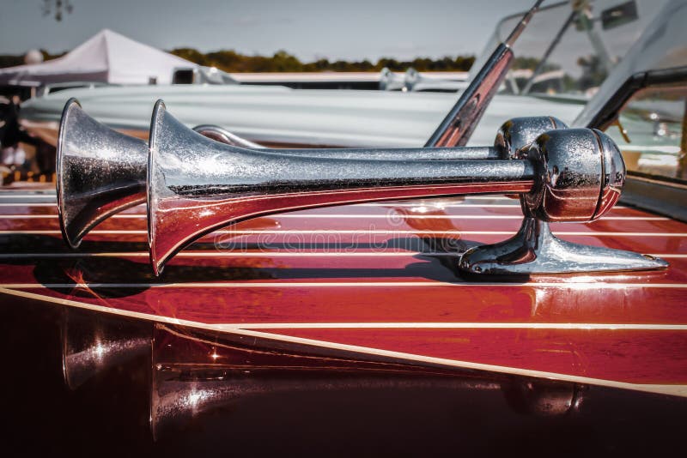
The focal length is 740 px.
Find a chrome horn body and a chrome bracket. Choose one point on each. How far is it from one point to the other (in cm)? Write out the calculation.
Chrome horn body: pixel (122, 164), depth ≈ 58.2 cm
Chrome bracket: pixel (550, 255), depth ≈ 56.8 cm
Difference in the image plane ≈ 33.9 cm
Depth difference = 58.2 − 56.8 = 1.4 cm
Straight-line distance = √(difference in the image plane² + depth difference²) = √(33.9² + 1.4²) = 33.9 cm
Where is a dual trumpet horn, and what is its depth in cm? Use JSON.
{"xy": [337, 177], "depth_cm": 49.7}
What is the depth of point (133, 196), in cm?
59.6
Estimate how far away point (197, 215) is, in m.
0.495
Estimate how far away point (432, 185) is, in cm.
49.5
